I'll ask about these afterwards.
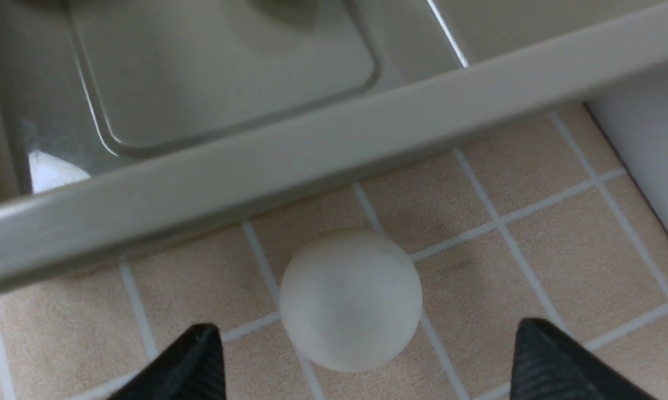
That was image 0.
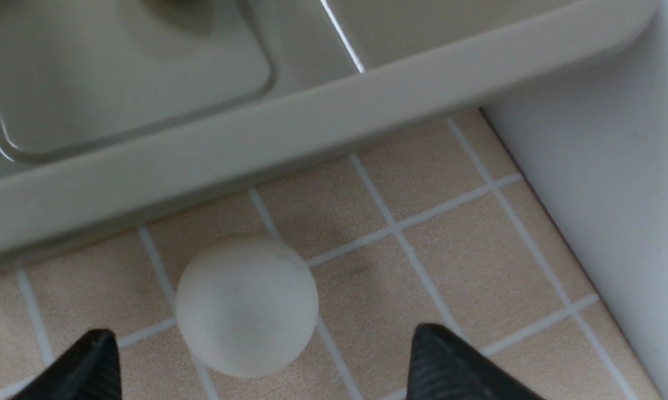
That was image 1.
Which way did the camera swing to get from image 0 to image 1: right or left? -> Right
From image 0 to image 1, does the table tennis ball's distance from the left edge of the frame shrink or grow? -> Shrink
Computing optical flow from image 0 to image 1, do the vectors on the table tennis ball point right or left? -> Left
